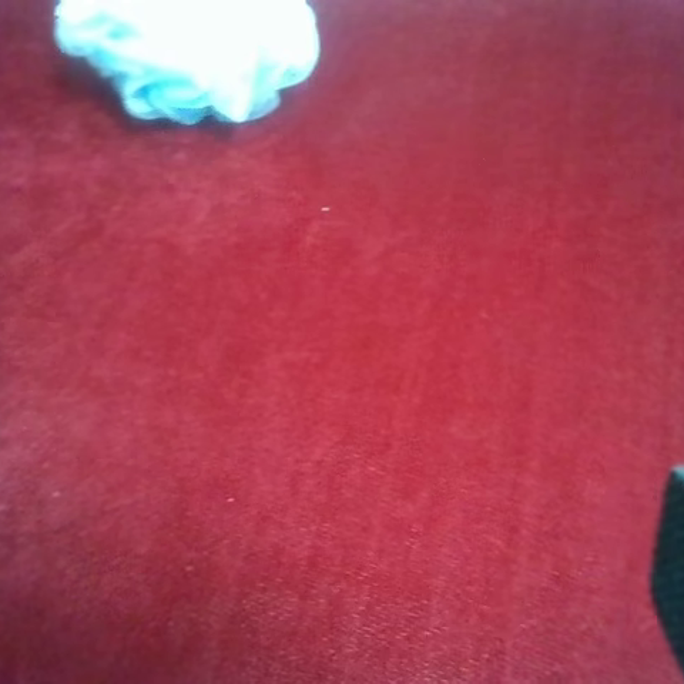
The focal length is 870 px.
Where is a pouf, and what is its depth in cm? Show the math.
Position in the image: (188, 50)
Endpoints: (89, 62), (317, 62)
Size in pixels = 317 - 89 = 228 px
Real size ~ 12.5 cm
Distance = focal length * real size / size in pixels = 870 * 12.5 / 228 = 47.7 cm
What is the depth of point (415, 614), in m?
0.359
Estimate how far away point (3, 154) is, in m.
0.505
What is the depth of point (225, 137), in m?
0.510
